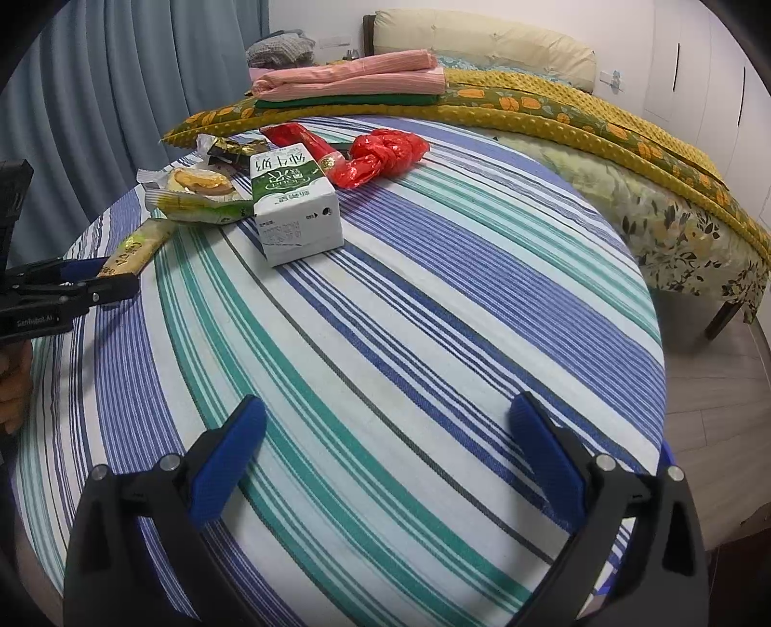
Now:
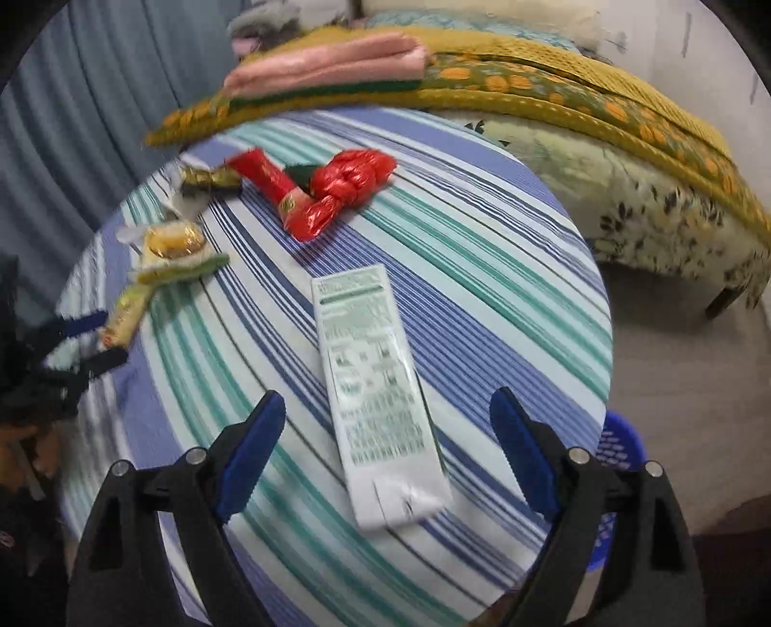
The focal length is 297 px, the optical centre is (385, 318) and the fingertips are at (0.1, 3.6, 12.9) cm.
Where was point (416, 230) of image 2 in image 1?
[454, 197]
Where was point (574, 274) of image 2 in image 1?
[605, 242]
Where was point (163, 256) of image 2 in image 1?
[188, 189]
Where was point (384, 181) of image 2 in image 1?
[418, 160]
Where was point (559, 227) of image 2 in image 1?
[583, 209]
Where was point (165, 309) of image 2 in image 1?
[173, 256]
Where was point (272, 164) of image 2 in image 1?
[311, 133]
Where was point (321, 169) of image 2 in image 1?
[362, 137]
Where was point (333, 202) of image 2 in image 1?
[375, 161]
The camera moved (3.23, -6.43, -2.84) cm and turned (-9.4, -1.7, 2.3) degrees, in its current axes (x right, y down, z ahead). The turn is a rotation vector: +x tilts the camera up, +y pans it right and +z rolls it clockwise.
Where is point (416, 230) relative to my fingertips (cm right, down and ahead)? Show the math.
Same point in image 1: (454, 197)
Lens distortion: too large to triangulate
Depth ≈ 22.6 cm
Right of the camera ≈ 2.5 cm
Down from the camera ≈ -6.9 cm
From the fingertips = (right, down, depth) - fingertips = (2.5, -6.9, 22.6) - (0.1, 3.6, 12.9) = (2.4, -10.5, 9.7) cm
Between the fingers? no
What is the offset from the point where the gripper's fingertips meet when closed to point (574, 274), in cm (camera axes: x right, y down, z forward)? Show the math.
Same point in image 1: (605, 242)
Lens distortion: too large to triangulate
Depth ≈ 19.7 cm
Right of the camera ≈ 14.9 cm
Down from the camera ≈ -3.5 cm
From the fingertips = (right, down, depth) - fingertips = (14.9, -3.5, 19.7) - (0.1, 3.6, 12.9) = (14.8, -7.1, 6.8) cm
Between the fingers? no
